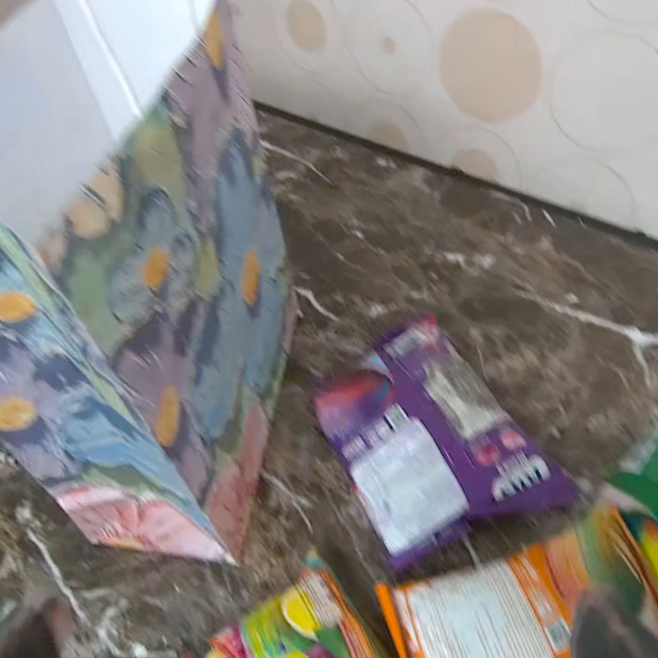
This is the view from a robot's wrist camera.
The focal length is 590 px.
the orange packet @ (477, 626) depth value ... 318 mm
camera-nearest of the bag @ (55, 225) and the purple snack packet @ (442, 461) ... the bag
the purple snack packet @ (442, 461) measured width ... 111 mm
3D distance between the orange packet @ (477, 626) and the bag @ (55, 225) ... 284 mm
